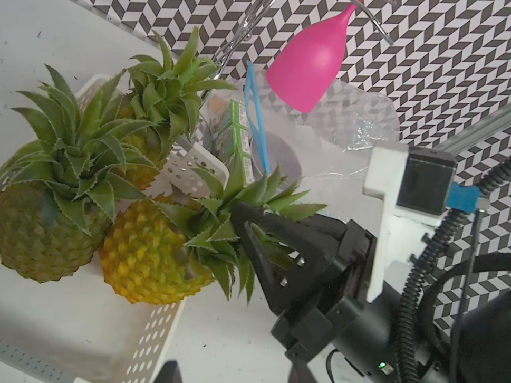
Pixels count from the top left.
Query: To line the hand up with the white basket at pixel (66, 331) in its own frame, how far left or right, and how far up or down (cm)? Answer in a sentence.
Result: In the tool frame, pointing the fingers straight at the white basket at pixel (66, 331) calls for a shift of 14.8 centimeters left and 21.7 centimeters down.
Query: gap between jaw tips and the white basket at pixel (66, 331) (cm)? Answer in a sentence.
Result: The gap from the gripper tips to the white basket at pixel (66, 331) is around 32.5 centimeters.
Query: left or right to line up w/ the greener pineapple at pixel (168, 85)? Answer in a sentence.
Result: To center on the greener pineapple at pixel (168, 85), the arm must translate left.
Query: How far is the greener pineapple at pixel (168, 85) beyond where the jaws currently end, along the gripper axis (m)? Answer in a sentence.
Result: Projected onto the approach axis, the distance from the fingertips to the greener pineapple at pixel (168, 85) comes to 0.303 meters.
